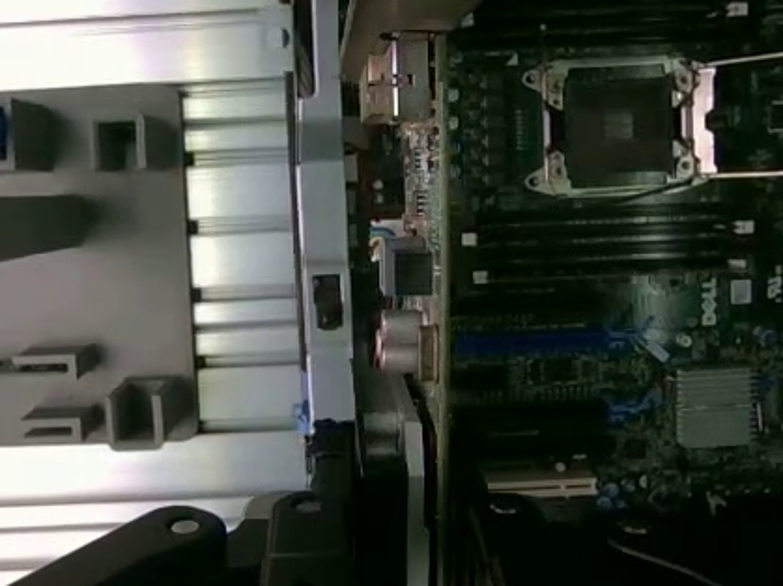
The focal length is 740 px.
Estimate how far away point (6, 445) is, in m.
0.435
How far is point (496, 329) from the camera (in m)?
0.412
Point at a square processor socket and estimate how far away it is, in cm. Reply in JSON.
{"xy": [617, 122], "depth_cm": 40.3}
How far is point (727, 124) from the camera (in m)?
0.404
